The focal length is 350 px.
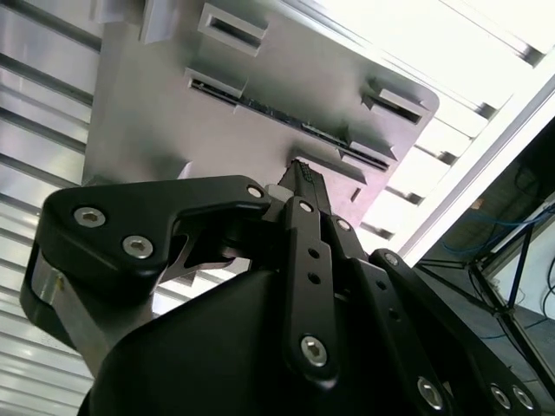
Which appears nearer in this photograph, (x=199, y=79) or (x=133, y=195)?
(x=133, y=195)

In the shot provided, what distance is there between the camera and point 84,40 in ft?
0.733

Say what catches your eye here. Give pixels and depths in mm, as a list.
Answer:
- ram (277, 117): 222 mm

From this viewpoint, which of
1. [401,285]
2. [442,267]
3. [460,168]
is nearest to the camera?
[401,285]

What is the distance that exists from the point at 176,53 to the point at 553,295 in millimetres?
1588

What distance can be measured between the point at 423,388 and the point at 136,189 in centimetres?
8.2

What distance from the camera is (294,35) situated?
0.689 feet

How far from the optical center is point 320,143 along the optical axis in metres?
0.245

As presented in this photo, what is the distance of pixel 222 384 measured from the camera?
0.059 meters

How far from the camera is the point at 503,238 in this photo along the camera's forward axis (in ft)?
3.335

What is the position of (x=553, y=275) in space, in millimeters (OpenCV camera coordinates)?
(992, 251, 1216)

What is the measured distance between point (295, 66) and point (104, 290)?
18.8 cm

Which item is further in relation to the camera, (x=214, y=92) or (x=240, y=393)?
(x=214, y=92)

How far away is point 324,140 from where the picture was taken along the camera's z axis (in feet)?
0.740

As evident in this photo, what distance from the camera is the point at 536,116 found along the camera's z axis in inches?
9.24

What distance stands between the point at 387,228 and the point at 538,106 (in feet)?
0.444

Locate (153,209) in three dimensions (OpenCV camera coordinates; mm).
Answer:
(-32, 1, 88)

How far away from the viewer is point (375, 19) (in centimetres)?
20.8
